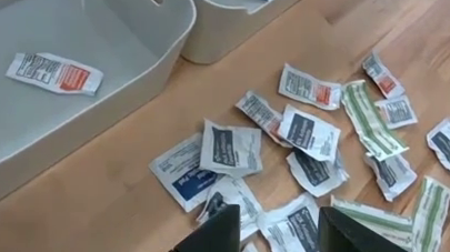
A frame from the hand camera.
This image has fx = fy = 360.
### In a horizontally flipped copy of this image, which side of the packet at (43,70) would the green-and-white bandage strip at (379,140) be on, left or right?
Left.

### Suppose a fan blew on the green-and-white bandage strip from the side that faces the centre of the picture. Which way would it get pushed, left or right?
Right.

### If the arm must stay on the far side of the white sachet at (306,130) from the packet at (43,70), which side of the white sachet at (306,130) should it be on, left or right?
Right.

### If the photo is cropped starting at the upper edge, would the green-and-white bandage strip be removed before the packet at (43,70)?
No.

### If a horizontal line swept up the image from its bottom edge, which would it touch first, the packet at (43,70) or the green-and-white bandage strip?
The green-and-white bandage strip.

